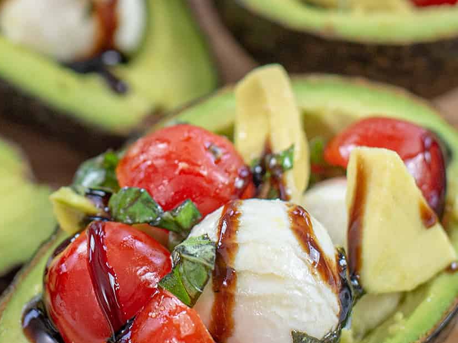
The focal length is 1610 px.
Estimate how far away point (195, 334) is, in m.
0.247
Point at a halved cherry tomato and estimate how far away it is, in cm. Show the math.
Location: (186, 168)
Endpoints: (121, 159), (250, 178)
Apparent span = √((250 − 121)² + (178 − 159)²) = 130 px
Real span ≈ 2.1 cm
Depth = focal length × real span / apparent span = 1610 × 2.1 / 130 = 26.0 cm
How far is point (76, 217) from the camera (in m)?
0.266
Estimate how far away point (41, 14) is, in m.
0.316
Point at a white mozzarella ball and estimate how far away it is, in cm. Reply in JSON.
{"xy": [273, 283], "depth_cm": 24.8}
